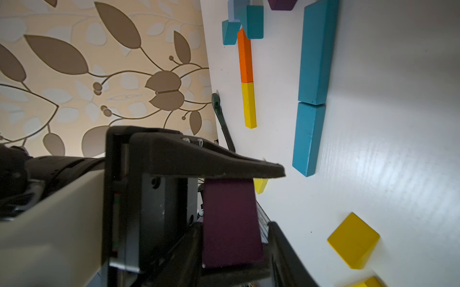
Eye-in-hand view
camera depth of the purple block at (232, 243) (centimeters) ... 9
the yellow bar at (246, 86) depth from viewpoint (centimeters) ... 31
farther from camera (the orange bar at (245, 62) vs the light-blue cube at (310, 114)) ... orange bar
